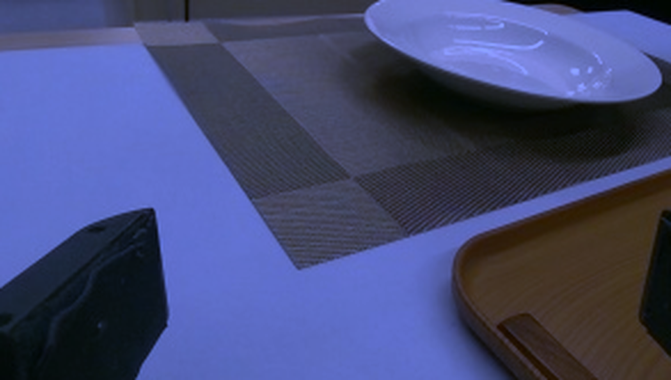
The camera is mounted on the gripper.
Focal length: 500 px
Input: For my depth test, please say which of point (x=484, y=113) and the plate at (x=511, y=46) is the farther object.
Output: The plate at (x=511, y=46).
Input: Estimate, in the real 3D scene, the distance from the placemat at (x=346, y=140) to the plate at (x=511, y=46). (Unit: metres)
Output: 0.221 m.
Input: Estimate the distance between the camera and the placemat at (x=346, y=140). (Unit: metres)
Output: 0.290 m.
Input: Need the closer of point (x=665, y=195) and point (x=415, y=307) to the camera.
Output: Point (x=415, y=307).
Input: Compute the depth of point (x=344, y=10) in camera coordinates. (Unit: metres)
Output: 1.755 m.
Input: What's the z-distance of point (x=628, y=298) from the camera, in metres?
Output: 0.199 m.
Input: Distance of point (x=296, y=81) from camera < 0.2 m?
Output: Nope.
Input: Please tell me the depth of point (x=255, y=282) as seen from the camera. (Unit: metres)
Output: 0.192 m.
